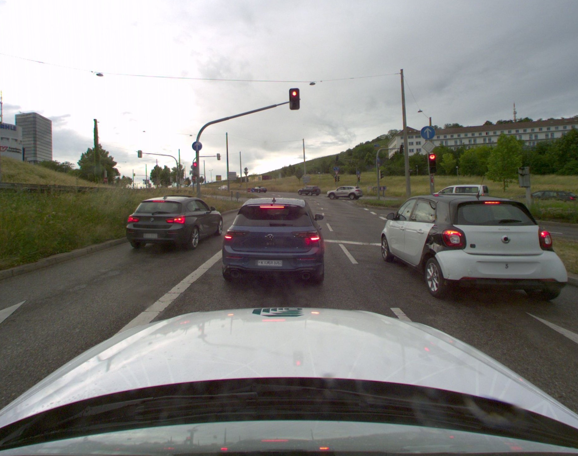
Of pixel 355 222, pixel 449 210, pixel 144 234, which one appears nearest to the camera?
pixel 449 210

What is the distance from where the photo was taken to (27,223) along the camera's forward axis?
680 centimetres

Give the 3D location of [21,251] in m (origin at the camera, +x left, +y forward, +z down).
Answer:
(5.47, 6.04, 0.47)

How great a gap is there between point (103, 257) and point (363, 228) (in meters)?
9.85

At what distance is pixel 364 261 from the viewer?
277 inches

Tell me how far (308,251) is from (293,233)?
0.36m

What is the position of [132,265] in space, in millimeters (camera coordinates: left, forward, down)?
(3357, 6476, 768)

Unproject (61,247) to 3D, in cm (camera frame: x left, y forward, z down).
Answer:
(540, 703, 45)

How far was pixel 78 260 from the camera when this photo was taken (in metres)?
6.79

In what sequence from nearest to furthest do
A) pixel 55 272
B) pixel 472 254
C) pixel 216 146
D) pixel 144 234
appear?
pixel 472 254
pixel 55 272
pixel 144 234
pixel 216 146

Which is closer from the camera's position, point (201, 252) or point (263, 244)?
point (263, 244)

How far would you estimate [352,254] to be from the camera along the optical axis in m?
7.89

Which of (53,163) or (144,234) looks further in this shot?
(53,163)

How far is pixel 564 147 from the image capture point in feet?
238

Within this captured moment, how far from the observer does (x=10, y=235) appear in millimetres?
6108

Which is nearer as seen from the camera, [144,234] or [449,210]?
[449,210]

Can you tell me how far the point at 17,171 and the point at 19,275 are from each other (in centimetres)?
3297

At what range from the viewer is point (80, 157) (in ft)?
221

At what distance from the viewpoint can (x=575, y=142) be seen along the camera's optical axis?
7188 centimetres

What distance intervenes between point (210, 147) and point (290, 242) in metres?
14.5

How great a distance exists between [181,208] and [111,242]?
2.47m

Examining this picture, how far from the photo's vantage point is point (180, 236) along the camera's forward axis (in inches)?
300

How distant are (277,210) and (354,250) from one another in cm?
400
